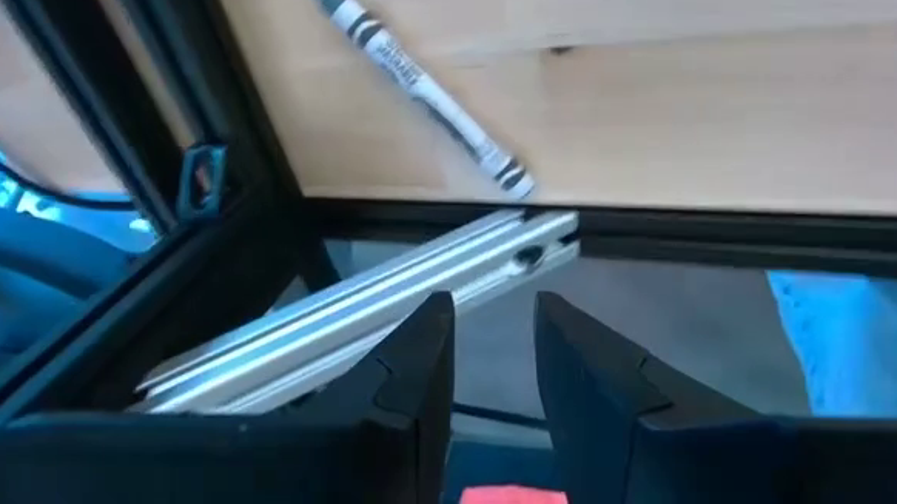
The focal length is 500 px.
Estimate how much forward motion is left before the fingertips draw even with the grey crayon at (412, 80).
2.6 inches.

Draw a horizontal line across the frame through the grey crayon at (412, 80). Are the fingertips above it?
No.

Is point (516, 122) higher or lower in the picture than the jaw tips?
Higher.

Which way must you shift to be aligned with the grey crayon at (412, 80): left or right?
Left.

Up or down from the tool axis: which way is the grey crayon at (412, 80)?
Up.

